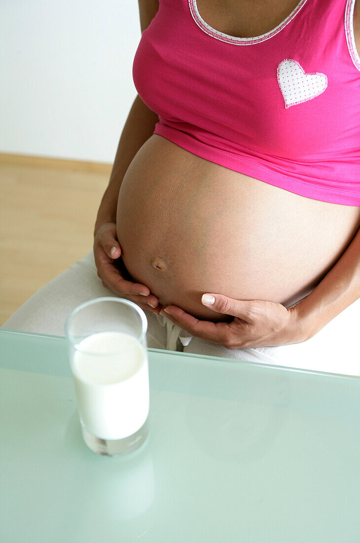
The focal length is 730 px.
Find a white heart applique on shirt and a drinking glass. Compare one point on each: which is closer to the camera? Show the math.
White heart applique on shirt: pixel (299, 82), depth ≈ 73.5 cm
Drinking glass: pixel (110, 373), depth ≈ 59.1 cm
Depths: 59.1 < 73.5
Answer: drinking glass
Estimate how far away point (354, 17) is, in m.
0.72
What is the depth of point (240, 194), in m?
0.77
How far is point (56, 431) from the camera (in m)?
0.67
